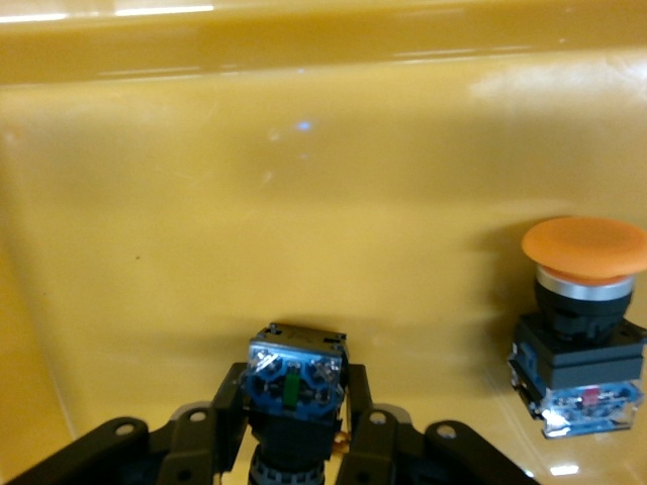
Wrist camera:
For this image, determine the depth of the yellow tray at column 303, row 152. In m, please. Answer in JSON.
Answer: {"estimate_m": 0.141}
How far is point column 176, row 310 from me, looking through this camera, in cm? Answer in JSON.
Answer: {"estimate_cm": 16.1}
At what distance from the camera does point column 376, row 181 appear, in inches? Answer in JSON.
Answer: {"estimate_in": 5.7}
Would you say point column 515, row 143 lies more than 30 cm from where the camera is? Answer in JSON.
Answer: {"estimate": false}
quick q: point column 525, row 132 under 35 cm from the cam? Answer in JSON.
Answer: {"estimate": true}
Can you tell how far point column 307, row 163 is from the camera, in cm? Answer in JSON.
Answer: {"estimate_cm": 14.3}
